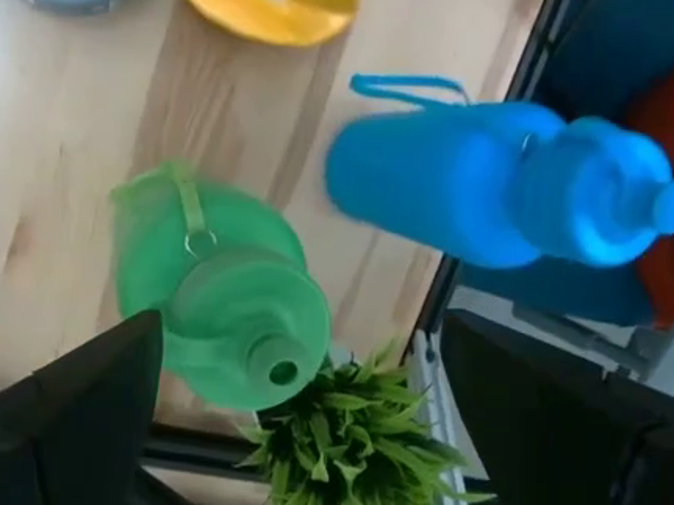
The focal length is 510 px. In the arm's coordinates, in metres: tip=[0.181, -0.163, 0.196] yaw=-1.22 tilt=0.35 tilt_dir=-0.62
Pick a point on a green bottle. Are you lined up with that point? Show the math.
Green bottle: pixel (225, 310)
Where the gripper would land: (272, 301)
Gap right in the image ≈ -0.012 m
Gap up in the image ≈ -0.002 m
Image right, in the arm's axes = (cos(yaw), sin(yaw)) = (cos(-1.22), sin(-1.22)) = (0.344, -0.939)
Image up, in the arm's axes = (-sin(yaw), cos(yaw)) = (0.939, 0.344)
Move = gap right × image right + gap up × image up = -0.012 × (0.344, -0.939) + (-0.002) × (0.939, 0.344) = (-0.006, 0.011) m
Goal = tip + move = (0.181, -0.163) + (-0.006, 0.011) = (0.175, -0.152) m
Distance to move = √((-0.006)² + 0.011²) = 0.013 m
Lined up (within 0.02 m)? 0.013 < 0.02, so yes
